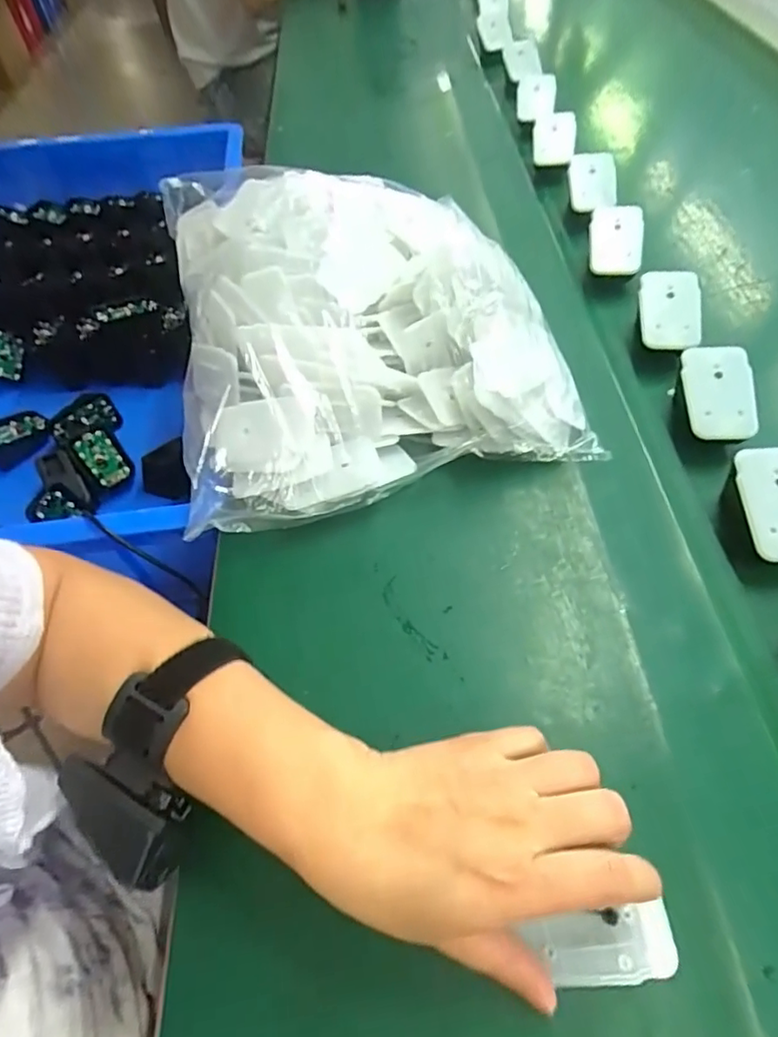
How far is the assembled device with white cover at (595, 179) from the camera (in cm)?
55.8
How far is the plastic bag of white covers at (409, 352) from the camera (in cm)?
45.0
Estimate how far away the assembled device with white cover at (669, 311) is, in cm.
44.4
